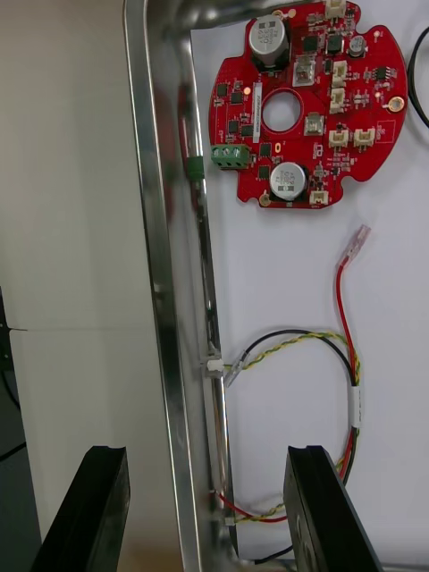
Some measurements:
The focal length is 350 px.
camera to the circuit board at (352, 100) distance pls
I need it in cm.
15.6 cm

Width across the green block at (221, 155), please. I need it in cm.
1.1 cm

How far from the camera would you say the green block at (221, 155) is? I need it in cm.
16.8 cm

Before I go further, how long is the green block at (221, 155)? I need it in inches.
0.7 in

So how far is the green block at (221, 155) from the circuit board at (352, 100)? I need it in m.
0.063 m

